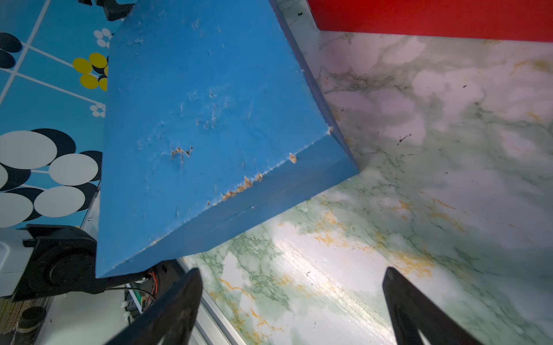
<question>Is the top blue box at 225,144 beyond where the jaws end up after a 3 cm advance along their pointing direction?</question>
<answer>yes</answer>
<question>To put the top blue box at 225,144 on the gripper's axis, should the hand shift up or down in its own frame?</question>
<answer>up</answer>
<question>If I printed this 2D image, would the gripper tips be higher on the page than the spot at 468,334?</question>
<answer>yes</answer>
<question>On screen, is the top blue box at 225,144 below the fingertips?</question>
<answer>no</answer>
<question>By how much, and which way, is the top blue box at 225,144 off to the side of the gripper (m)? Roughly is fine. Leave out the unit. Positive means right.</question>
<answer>-0.04</answer>
